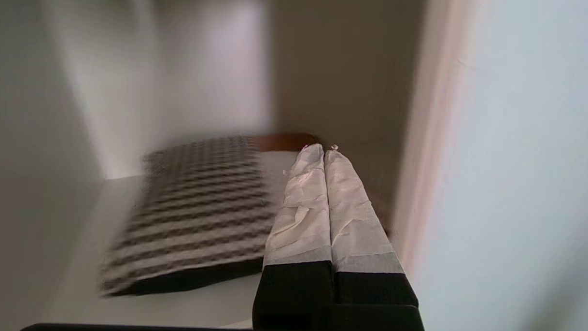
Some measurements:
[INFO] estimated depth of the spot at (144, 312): 0.444 m
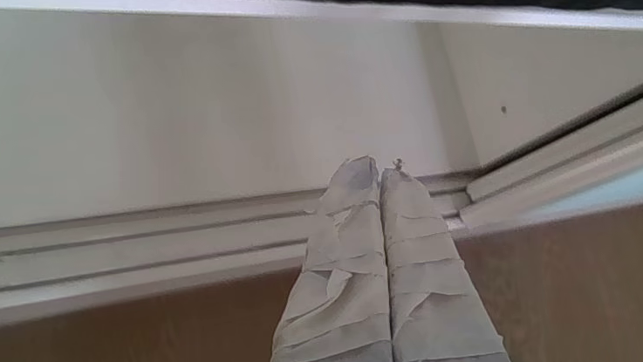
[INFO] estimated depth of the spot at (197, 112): 0.767 m
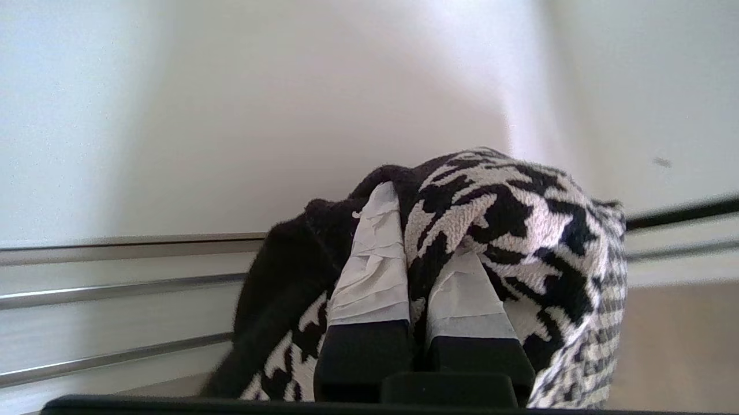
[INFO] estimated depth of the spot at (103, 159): 0.269 m
